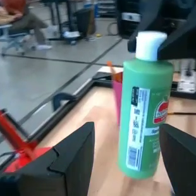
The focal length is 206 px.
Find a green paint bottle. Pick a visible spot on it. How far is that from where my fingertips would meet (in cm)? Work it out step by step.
Where the fingertips would meet: at (127, 131), depth ≈ 11.0 cm
Green paint bottle: at (145, 115), depth ≈ 19.7 cm
Forward = object depth − fingertip depth = 19.7 − 11.0 = 8.7 cm
Right of the fingertips ≈ 2.5 cm
Down from the fingertips ≈ 0.0 cm
Distance = √(forward² + right² + down²) = √(8.7² + 2.5² + 0.0²) = 9.1 cm
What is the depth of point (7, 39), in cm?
350.4
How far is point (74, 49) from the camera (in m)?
3.809
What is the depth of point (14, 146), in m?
0.331
